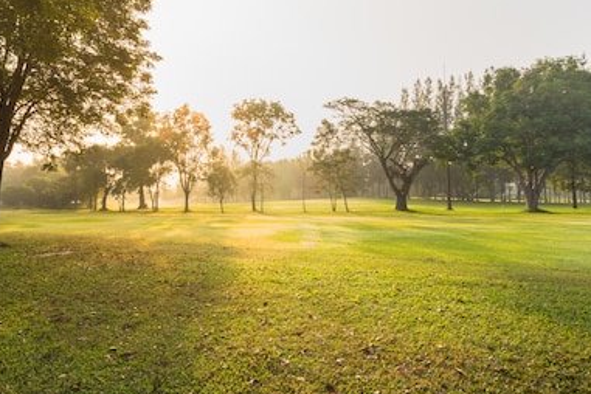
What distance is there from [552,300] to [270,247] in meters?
10.2

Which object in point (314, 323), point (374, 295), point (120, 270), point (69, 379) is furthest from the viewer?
point (120, 270)

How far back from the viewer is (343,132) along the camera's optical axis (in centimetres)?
6048

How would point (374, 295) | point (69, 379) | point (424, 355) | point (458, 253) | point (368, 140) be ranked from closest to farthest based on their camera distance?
1. point (69, 379)
2. point (424, 355)
3. point (374, 295)
4. point (458, 253)
5. point (368, 140)

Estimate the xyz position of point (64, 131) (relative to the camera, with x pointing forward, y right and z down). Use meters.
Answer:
(18.39, -11.46, -3.28)

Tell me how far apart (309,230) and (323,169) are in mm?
35274

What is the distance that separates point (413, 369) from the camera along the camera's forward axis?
5.71 m

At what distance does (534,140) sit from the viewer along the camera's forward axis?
5388 centimetres

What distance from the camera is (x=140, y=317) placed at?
7.54m

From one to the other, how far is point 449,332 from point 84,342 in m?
5.99

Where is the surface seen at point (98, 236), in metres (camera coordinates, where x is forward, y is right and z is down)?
(20.74, -10.74, 2.09)

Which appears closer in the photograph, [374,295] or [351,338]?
[351,338]

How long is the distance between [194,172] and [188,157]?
263cm

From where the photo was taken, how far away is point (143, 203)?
6921 centimetres

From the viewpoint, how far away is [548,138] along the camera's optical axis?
2073 inches

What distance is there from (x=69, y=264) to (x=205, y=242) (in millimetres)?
6836

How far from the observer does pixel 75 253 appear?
14.5 meters

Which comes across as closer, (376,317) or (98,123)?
(376,317)

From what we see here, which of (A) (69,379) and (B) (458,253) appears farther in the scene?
(B) (458,253)

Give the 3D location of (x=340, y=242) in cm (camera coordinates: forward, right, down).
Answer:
(1857, 194, 201)

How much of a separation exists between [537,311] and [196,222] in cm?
2863

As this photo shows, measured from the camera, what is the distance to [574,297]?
931 centimetres

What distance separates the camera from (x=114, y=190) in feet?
209
